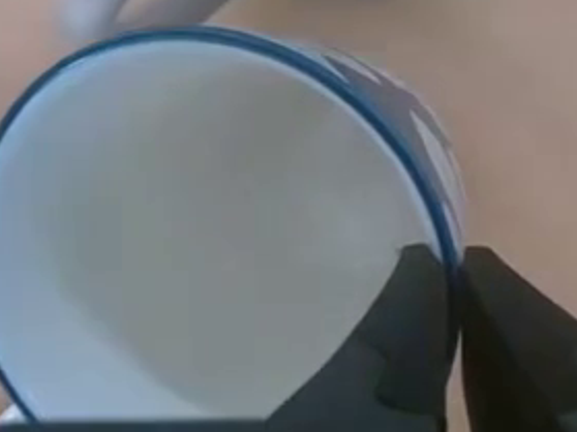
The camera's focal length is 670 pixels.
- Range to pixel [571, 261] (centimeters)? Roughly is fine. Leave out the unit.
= 22
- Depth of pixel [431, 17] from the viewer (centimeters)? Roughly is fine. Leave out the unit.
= 23
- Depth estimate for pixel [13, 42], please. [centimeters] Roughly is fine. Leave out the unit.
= 42
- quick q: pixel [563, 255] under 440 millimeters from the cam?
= Yes
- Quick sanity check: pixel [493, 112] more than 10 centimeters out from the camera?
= Yes
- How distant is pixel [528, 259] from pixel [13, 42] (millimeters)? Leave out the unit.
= 334
